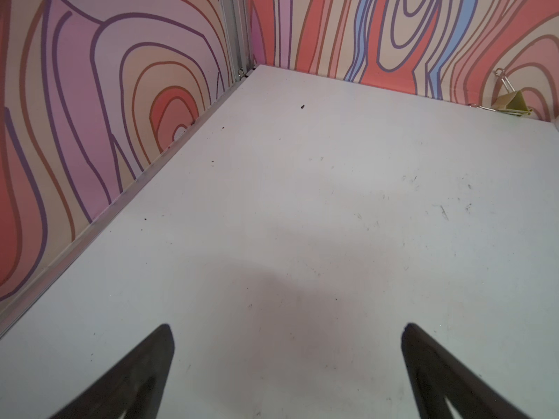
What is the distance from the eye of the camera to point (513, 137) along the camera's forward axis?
0.294 metres

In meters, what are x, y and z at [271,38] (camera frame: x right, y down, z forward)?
(-0.013, -0.289, 0.420)

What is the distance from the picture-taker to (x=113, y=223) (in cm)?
23.4

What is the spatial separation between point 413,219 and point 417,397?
175 mm

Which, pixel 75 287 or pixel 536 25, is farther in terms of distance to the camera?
pixel 536 25

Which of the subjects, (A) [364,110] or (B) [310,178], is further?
(A) [364,110]

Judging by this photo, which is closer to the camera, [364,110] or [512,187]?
[512,187]

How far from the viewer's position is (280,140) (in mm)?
301

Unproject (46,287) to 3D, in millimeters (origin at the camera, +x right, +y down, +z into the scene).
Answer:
(-194, 61, 203)

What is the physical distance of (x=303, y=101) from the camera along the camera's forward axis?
1.155ft

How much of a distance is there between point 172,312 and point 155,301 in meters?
0.018

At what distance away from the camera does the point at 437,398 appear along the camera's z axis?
0.258 feet

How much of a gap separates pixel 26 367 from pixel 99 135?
0.685 ft

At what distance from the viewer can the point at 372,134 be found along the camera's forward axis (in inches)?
11.99

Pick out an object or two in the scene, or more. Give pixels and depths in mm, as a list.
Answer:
- yellow folded clip [514, 102]: 317 mm

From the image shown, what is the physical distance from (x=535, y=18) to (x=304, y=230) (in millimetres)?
389

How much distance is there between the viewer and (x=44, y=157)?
22.7 centimetres

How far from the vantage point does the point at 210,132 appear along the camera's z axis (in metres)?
0.312
